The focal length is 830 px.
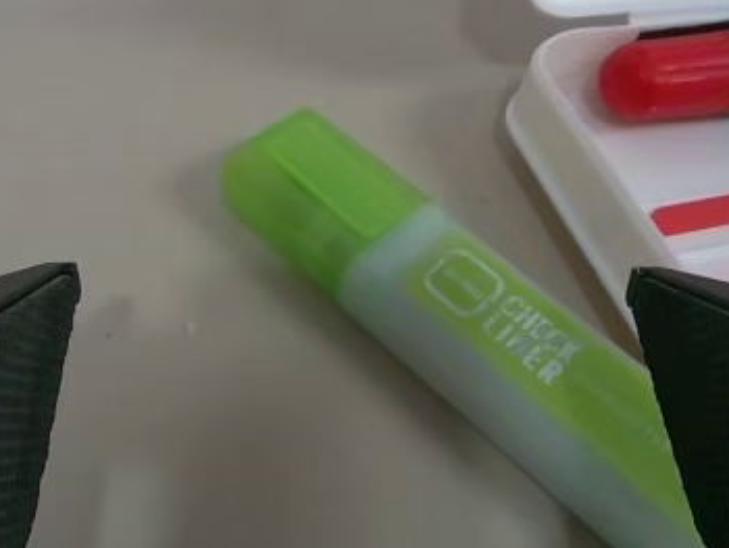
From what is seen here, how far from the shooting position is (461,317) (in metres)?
0.14

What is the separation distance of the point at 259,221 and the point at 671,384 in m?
0.08

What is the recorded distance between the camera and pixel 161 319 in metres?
0.14

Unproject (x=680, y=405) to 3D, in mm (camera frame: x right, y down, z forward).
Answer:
(35, 15, 95)

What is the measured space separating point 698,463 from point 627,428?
0.128ft

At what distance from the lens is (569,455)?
5.10 inches

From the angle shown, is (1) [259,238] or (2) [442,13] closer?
(1) [259,238]

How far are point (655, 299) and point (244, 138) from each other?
0.308ft

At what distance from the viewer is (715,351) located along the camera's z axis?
0.09 meters

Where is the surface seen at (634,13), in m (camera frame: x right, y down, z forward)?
(0.058, -0.057, 0.179)

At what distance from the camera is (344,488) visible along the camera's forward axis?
12.6 cm

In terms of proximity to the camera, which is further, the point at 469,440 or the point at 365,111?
the point at 365,111

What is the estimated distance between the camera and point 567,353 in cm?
13.5

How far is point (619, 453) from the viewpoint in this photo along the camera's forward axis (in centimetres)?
12.8

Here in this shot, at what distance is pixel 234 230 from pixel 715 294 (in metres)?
0.09

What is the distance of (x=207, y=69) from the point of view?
177 millimetres

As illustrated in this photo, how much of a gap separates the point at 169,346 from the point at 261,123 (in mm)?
56

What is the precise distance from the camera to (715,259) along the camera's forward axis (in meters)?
0.16

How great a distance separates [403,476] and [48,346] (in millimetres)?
60

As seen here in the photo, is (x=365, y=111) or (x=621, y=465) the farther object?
(x=365, y=111)

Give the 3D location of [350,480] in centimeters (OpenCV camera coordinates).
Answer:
(-0.2, 3.1, 12.7)
